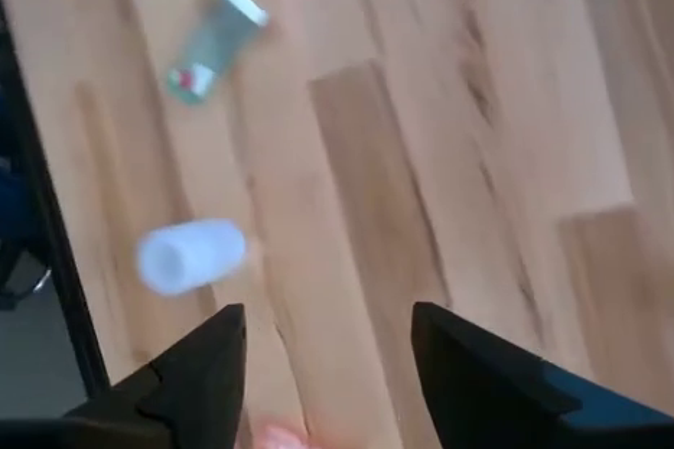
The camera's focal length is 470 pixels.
Question: Which half of the photo could you skip when looking for the white bottle at 188,256, right or left?
Answer: right

Question: Would lifting the green bottle at 207,39 straight up in the picture leave it on the left side of the image?
Answer: yes

Question: Which has less clearance from the photo's top edge, the white bottle at 188,256 or the green bottle at 207,39?
Answer: the green bottle

Question: Taking leftward in the camera view as positive, is the sideways position of the green bottle at 207,39 minus that of the gripper negative or positive?
Answer: positive

